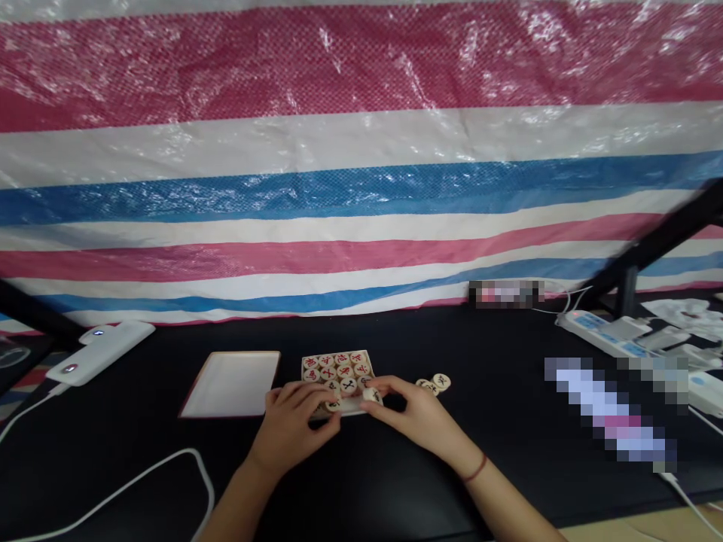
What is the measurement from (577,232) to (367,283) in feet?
1.340

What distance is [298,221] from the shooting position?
0.312m

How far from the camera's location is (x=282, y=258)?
0.368 meters

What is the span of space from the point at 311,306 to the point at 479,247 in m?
0.322

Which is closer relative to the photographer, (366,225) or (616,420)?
(366,225)

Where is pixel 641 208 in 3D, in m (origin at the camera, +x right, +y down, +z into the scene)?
(0.484, -0.144, 0.450)

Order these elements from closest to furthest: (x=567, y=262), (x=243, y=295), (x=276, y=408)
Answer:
1. (x=276, y=408)
2. (x=243, y=295)
3. (x=567, y=262)

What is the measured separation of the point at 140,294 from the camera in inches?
14.57

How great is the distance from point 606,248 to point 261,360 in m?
0.727

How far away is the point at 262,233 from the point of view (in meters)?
0.330

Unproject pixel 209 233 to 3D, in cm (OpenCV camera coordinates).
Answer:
(-21.8, -7.2, 32.4)

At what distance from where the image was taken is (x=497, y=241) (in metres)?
0.411

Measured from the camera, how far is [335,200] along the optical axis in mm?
273

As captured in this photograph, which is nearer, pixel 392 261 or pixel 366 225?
pixel 366 225

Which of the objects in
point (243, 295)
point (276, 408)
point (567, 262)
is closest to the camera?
point (276, 408)

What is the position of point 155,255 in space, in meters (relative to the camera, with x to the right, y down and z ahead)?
(-0.301, -0.030, 0.323)

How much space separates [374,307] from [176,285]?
375 millimetres

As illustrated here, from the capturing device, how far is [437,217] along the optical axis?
331mm

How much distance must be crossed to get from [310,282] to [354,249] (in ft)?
0.356

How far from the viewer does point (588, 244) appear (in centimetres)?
50.5

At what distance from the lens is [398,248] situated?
0.376 meters

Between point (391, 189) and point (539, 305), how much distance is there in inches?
23.48

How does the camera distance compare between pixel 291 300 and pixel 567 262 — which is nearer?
pixel 291 300
